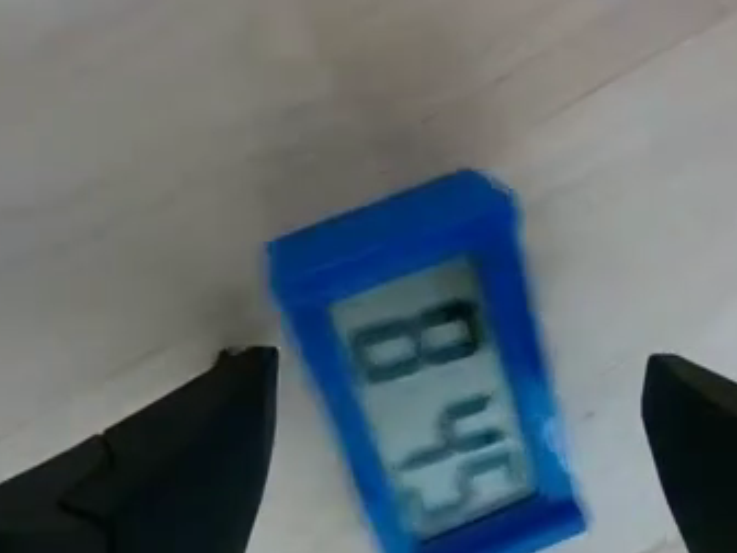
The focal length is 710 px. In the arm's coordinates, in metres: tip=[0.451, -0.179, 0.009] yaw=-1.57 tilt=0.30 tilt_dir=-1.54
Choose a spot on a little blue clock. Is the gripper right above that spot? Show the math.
Little blue clock: pixel (431, 378)
Spot straight below the gripper: (456, 379)
Offset right in the image ≈ -0.004 m
Offset up in the image ≈ 0.001 m
Image right, in the arm's axes = (cos(yaw), sin(yaw)) = (cos(-1.57), sin(-1.57)) = (0.001, -1.000)
Image up, in the arm's axes = (-sin(yaw), cos(yaw)) = (1.000, 0.001)
Move = offset right × image right + offset up × image up = -0.004 × (0.001, -1.000) + 0.001 × (1.000, 0.001) = (0.001, 0.004) m
New position = tip + move = (0.451, -0.179) + (0.001, 0.004) = (0.452, -0.175) m
Length of the move = √(0.001² + 0.004²) = 0.004 m
Lined up (within 0.02 m)? 0.004 < 0.02, so yes
